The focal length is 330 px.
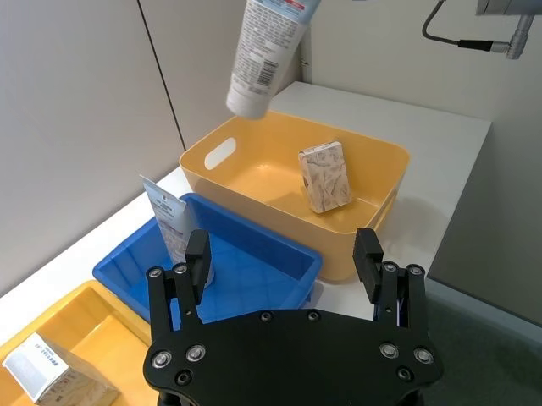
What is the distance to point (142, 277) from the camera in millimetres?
492

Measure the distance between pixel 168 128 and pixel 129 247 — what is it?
0.289 m

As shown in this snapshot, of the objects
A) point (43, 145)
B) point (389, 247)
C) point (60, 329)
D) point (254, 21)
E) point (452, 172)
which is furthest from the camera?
point (452, 172)

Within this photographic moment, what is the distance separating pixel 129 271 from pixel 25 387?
0.631 ft

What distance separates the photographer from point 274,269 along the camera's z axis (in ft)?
1.595

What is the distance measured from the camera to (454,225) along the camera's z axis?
102.7cm

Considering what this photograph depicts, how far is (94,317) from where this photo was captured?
1.408 ft

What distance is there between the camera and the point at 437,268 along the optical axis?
1189 millimetres

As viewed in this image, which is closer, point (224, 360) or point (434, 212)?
point (224, 360)

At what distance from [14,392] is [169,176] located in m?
0.416

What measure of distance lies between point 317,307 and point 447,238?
0.818 m

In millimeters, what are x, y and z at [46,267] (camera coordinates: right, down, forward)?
(-348, 99, 511)

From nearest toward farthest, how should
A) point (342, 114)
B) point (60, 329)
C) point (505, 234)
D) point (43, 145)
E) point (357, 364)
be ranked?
point (357, 364)
point (60, 329)
point (43, 145)
point (342, 114)
point (505, 234)

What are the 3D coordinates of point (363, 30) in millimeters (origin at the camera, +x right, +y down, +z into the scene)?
(227, -424, 804)

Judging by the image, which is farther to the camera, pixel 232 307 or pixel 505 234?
pixel 505 234

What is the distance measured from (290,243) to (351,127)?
46.0 centimetres

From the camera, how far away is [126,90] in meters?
0.521

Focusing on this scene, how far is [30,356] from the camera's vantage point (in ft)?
1.014

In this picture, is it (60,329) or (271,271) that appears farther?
(271,271)

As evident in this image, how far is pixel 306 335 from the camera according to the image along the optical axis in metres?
0.121

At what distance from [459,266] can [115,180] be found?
1096 millimetres

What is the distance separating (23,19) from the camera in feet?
1.203

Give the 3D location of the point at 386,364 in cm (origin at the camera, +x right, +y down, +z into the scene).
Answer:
(3.9, 5.4, 11.1)
